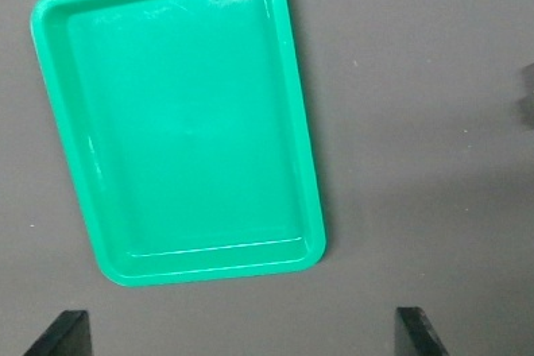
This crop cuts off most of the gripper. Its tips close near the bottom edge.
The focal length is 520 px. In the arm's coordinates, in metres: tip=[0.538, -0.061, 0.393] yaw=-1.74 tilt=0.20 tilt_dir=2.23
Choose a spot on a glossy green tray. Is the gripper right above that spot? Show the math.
Glossy green tray: at (170, 66)
Going straight down, the gripper lands at: (319, 116)
Offset right in the image ≈ -0.156 m
Offset up in the image ≈ 0.052 m
Image right, in the arm's axes = (cos(yaw), sin(yaw)) = (cos(-1.74), sin(-1.74)) = (-0.168, -0.986)
Image up, in the arm's axes = (-sin(yaw), cos(yaw)) = (0.986, -0.168)
Move = offset right * image right + offset up * image up = -0.156 * (-0.168, -0.986) + 0.052 * (0.986, -0.168) = (0.077, 0.145) m
Target = tip + move = (0.538, -0.061) + (0.077, 0.145) = (0.615, 0.084) m
Length of the move = sqrt(0.077^2 + 0.145^2) = 0.164 m
Lined up (within 0.02 m)? 0.164 >= 0.02, so no
